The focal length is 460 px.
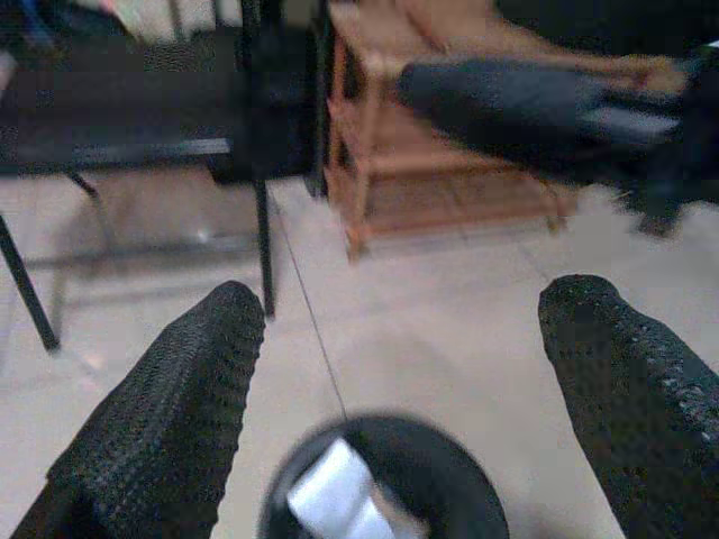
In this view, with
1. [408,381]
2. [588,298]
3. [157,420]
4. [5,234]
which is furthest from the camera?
[408,381]

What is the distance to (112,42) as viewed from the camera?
2.763 ft

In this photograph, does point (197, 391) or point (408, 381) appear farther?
point (408, 381)

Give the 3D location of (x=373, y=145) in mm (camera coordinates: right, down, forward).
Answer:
(20, -240, 877)

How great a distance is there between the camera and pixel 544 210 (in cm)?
106.4

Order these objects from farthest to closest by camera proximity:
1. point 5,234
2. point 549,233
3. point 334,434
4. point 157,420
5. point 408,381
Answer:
point 549,233 → point 408,381 → point 5,234 → point 334,434 → point 157,420

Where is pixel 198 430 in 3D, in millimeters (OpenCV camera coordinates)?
(-24, 23, 66)

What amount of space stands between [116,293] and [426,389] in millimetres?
617

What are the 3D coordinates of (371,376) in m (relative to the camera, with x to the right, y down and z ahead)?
(0.015, 0.196, 0.836)

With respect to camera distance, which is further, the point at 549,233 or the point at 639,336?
the point at 549,233

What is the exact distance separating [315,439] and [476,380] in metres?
0.44

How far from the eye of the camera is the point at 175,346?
0.07 metres

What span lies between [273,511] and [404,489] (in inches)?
8.83

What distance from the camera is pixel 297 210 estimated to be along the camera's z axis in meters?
1.09

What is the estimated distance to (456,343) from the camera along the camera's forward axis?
89.6 centimetres

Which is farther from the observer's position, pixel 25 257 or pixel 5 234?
pixel 25 257

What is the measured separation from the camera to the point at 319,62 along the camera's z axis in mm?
880

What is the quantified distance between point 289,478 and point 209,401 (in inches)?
18.37

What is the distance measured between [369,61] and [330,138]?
0.29 meters

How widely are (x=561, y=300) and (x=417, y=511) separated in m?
0.62

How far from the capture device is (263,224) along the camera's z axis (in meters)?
0.76

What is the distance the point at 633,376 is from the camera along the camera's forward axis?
0.07 metres

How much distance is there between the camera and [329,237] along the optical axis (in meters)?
1.04
